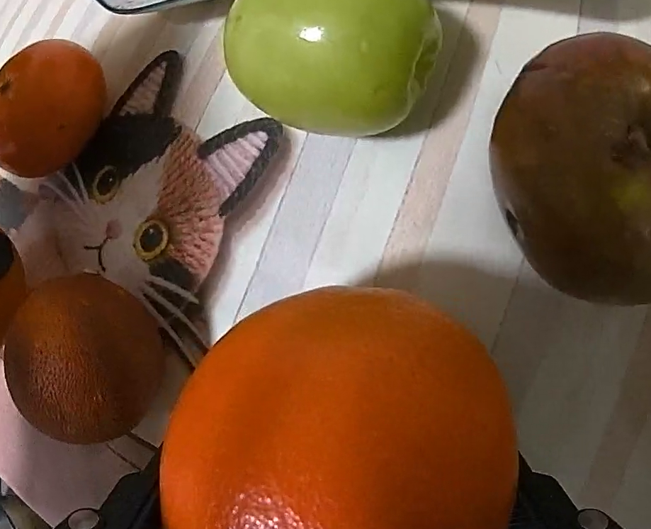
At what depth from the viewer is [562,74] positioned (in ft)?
0.227

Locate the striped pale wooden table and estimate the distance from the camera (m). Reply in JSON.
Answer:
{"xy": [409, 232], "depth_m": 0.118}

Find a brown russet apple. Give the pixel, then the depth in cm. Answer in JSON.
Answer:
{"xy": [620, 166], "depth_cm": 6.2}

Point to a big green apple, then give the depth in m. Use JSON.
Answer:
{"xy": [333, 43], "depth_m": 0.086}

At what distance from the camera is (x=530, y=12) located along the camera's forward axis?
0.116m

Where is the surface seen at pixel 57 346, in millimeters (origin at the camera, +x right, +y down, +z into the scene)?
(-72, 20, 100)

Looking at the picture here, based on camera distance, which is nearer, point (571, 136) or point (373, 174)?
point (571, 136)

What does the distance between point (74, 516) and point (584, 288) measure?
11.3 cm

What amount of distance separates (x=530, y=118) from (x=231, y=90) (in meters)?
0.104

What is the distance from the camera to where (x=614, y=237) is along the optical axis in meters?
0.064

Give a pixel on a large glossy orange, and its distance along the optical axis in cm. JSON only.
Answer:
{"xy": [339, 436], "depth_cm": 6.1}

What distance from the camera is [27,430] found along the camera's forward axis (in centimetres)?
15.3

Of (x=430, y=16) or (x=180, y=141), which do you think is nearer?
(x=430, y=16)

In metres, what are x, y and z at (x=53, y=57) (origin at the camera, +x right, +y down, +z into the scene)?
(-0.100, -0.079, 0.126)

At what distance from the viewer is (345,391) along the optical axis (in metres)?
0.066

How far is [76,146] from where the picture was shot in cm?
14.3

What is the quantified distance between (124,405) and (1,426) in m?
0.121

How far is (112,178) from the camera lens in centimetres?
15.3

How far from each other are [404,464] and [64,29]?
260 millimetres

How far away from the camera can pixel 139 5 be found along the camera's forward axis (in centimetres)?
13.0

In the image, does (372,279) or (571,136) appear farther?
(372,279)

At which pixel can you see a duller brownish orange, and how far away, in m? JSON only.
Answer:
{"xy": [81, 359], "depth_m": 0.101}
